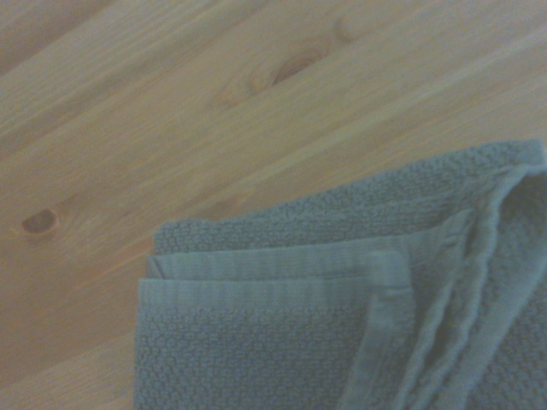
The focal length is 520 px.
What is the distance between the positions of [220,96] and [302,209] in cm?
8.6

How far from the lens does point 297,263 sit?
26.9cm

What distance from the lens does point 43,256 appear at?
1.073ft

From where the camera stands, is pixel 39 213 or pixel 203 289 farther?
pixel 39 213

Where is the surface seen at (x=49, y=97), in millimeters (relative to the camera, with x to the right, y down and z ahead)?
(-147, -76, 347)

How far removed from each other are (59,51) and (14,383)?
0.215 meters

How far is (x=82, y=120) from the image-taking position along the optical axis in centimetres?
33.5

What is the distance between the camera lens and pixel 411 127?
26.8cm

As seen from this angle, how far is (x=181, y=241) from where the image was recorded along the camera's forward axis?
28.9 centimetres

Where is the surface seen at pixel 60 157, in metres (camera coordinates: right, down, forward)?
(-0.136, -0.035, 0.336)

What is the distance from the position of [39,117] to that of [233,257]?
0.571 ft

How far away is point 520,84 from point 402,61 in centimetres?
5.9

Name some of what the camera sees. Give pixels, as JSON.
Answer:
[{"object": "towel", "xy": [282, 342]}]

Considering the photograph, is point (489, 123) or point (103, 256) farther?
point (103, 256)

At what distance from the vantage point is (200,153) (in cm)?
30.4

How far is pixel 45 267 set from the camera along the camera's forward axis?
32.5 centimetres

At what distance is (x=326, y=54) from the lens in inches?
11.35
